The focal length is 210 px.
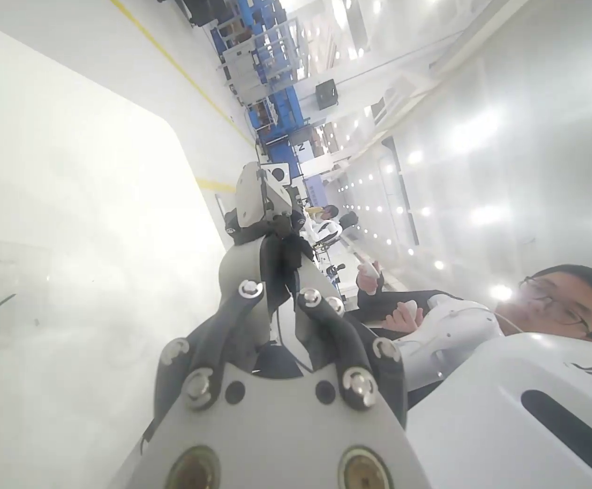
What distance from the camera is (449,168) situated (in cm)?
450.5

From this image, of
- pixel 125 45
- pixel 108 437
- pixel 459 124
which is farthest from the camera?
pixel 459 124

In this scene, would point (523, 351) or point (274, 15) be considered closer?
point (523, 351)

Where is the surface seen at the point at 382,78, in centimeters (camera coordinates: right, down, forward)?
(186.0, -361.7, 466.0)

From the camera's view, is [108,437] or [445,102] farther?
[445,102]

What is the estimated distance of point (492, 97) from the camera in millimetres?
3545

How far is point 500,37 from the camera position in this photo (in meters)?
3.280

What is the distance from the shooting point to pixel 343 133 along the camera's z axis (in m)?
6.390

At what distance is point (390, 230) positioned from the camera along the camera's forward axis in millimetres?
6760

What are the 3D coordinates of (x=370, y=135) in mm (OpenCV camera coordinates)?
(2062, -3035, 5952)

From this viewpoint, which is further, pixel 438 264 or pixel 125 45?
pixel 438 264

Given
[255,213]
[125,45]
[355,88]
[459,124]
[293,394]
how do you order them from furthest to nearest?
[355,88]
[459,124]
[125,45]
[255,213]
[293,394]

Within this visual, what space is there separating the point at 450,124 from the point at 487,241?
2.383 m

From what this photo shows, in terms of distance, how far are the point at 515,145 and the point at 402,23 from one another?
10.352ft

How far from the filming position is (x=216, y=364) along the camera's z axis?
6.3 cm

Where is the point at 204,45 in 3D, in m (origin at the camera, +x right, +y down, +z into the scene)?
(-1.645, -3.527, 3.616)

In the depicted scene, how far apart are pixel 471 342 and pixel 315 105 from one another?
5660 millimetres

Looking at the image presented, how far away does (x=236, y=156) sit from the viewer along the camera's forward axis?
3.668m

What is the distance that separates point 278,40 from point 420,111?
3426 millimetres

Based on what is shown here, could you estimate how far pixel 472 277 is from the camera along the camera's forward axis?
4655 mm

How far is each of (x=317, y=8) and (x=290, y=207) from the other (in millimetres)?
6589

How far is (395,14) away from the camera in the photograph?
4129 millimetres

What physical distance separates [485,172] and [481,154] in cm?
31.3
